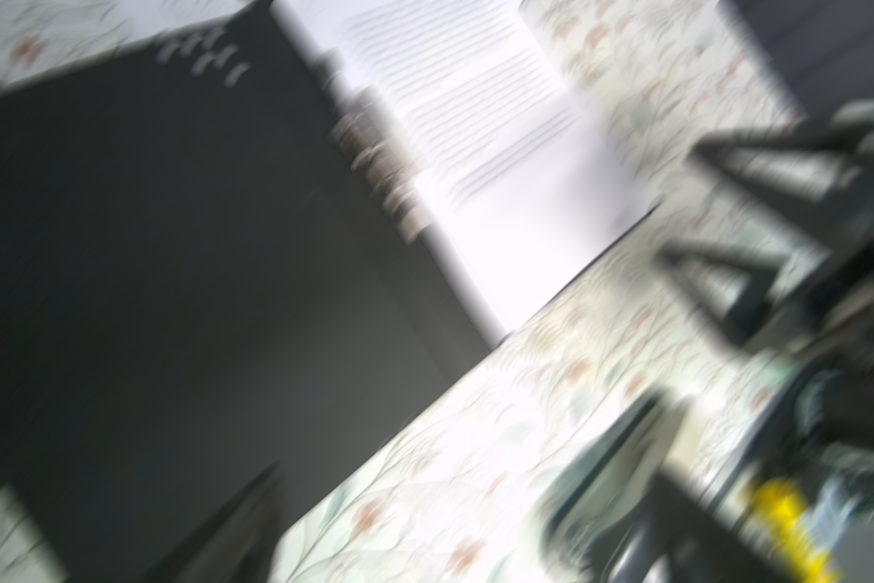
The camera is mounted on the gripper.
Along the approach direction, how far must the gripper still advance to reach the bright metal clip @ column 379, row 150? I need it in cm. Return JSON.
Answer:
{"answer_cm": 23.4}
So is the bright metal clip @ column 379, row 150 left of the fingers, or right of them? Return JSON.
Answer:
{"answer": "left"}
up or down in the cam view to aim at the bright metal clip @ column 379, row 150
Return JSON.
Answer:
{"answer": "up"}
